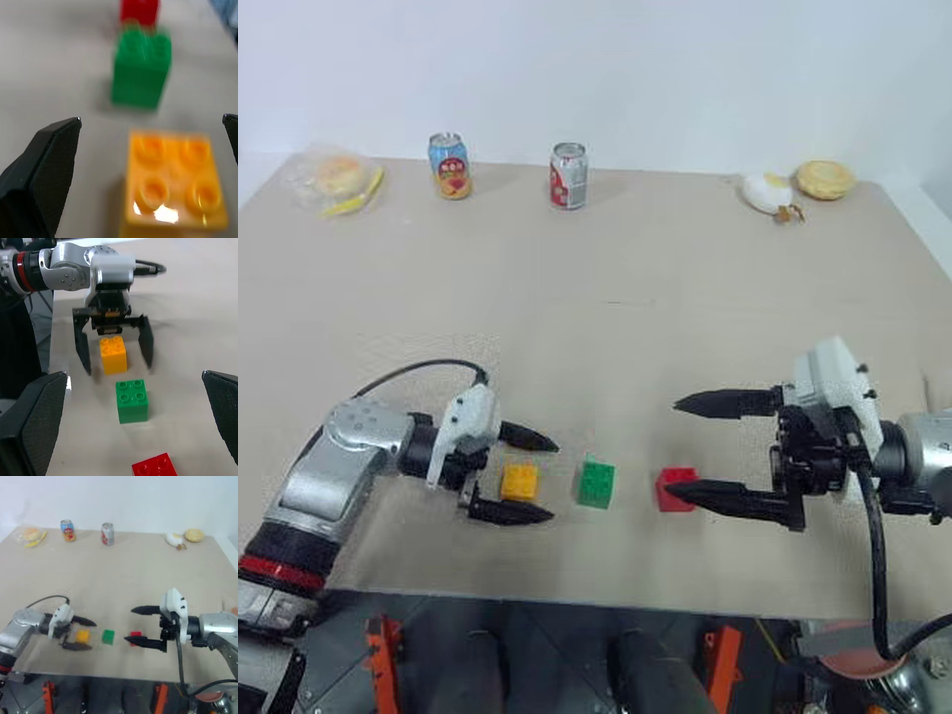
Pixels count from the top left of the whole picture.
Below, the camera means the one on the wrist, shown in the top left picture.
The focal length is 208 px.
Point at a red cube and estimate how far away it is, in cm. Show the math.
Pixel: (139, 7)
Endpoints: (121, 7), (159, 8)
Size in the image = sqrt((159 - 121)**2 + (8 - 7)**2) = 38 px
Physical size ~ 3.1 cm
Distance from the camera = focal length * physical size / size in the image = 208 * 3.1 / 38 = 17.0 cm
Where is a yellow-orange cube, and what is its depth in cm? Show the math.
Pixel: (173, 183)
Endpoints: (126, 183), (220, 183)
Size in the image = 220 - 126 = 94 px
Physical size ~ 3.4 cm
Distance from the camera = focal length * physical size / size in the image = 208 * 3.4 / 94 = 7.5 cm
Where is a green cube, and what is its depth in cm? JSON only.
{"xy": [140, 66], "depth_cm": 11.6}
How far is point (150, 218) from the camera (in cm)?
7.1
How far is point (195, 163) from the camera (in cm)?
8.1
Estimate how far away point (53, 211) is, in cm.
6.7
